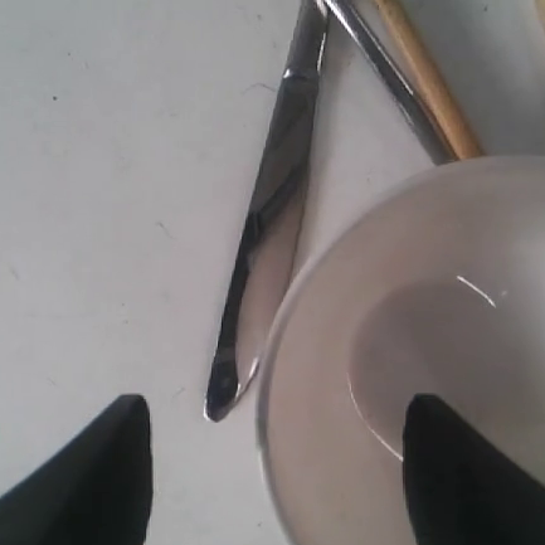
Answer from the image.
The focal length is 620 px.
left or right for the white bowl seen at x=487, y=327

right

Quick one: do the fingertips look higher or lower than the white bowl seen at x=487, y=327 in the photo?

lower

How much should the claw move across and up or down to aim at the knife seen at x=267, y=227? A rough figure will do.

left 0 centimeters and up 2 centimeters

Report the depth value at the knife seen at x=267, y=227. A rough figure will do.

19 centimeters

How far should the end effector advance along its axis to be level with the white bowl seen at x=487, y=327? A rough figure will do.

7 centimeters

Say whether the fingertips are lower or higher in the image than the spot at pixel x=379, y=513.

higher

